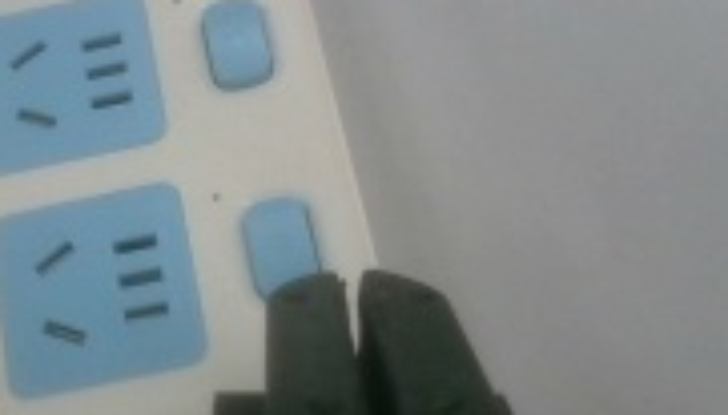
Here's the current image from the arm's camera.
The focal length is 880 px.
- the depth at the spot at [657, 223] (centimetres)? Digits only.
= 18.9
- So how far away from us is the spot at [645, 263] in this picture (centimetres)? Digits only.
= 18.6
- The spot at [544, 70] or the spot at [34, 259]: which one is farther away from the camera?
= spot at [544, 70]
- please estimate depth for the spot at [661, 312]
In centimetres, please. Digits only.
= 18.2
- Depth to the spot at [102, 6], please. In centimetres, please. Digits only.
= 16.9
